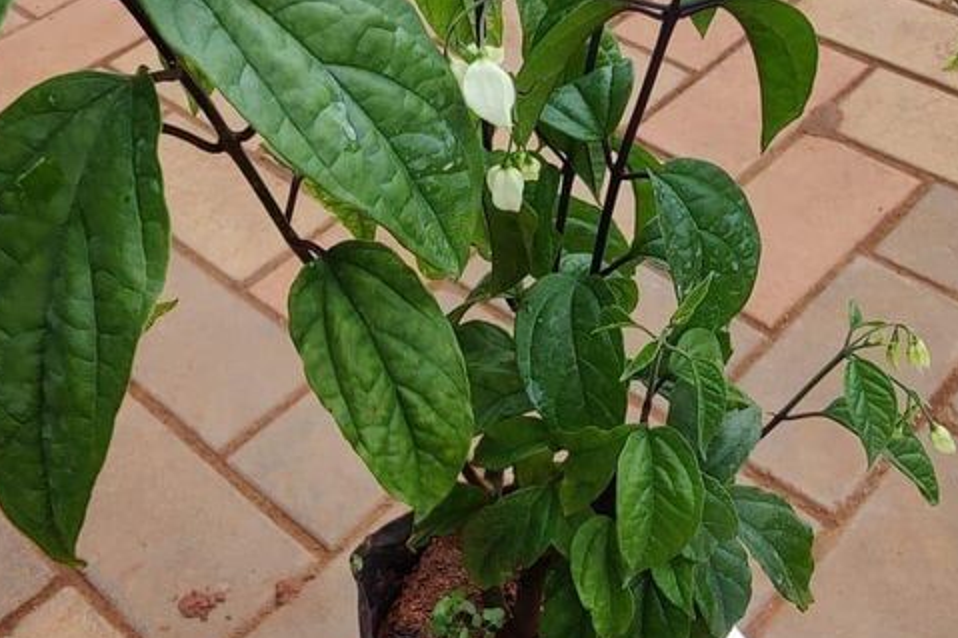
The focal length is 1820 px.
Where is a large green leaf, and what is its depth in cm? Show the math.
Position in the image: (57, 293)
Edges: (25, 533), (87, 71)
Size in pixels = sqrt((87 - 25)^2 + (533 - 71)^2) = 466 px
Physical size ≈ 12.7 cm
Distance = focal length * physical size / size in pixels = 1820 * 12.7 / 466 = 49.6 cm
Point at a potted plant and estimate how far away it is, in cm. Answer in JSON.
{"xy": [407, 277], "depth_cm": 55.8}
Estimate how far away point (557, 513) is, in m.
0.627
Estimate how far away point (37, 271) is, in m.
0.496
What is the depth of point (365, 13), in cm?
49.1
